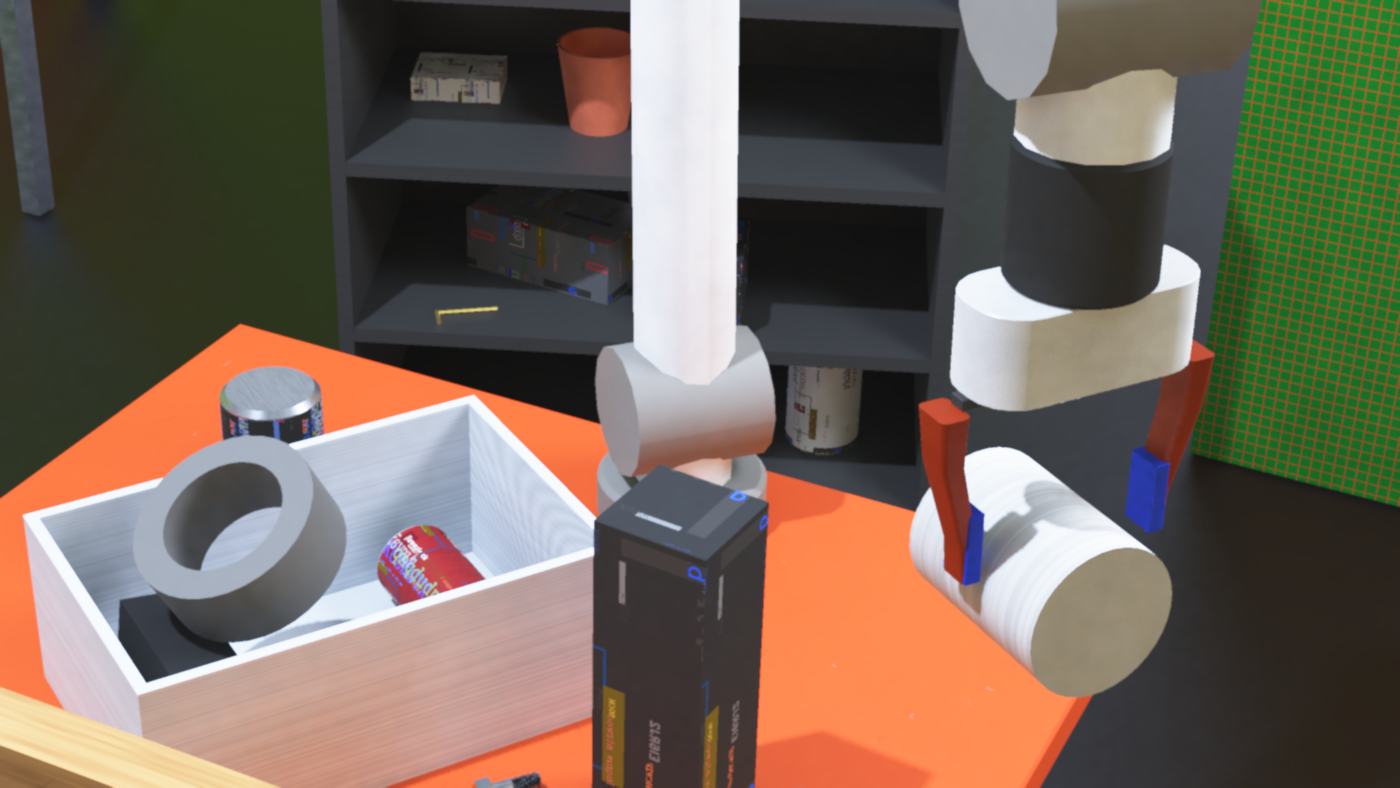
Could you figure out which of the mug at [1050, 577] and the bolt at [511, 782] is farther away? the bolt
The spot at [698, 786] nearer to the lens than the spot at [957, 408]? no
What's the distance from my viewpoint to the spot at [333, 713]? roughly 1.40 m
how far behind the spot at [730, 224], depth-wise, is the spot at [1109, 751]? roughly 0.90 m
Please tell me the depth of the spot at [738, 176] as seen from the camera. roughly 2.33 m
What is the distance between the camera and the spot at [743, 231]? roughly 2.46 m
